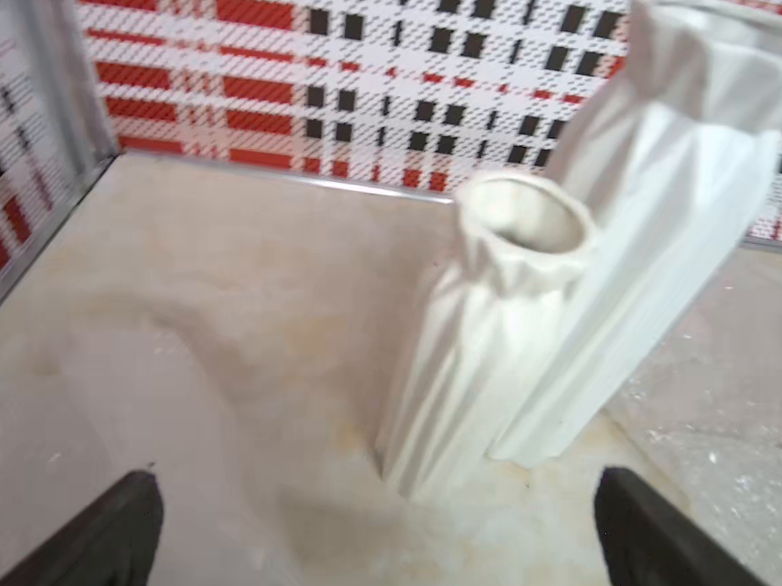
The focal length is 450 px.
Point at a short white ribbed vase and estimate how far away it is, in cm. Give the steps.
Pixel: (487, 329)
Opposite edges: (417, 318), (547, 363)
Apparent size = sqrt((547 - 417)^2 + (363 - 318)^2) = 138 px
Actual size ≈ 5.2 cm
Depth = focal length * actual size / apparent size = 450 * 5.2 / 138 = 17.0 cm
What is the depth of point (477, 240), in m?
0.147
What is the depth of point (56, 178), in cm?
43.8
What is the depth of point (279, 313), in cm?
33.3
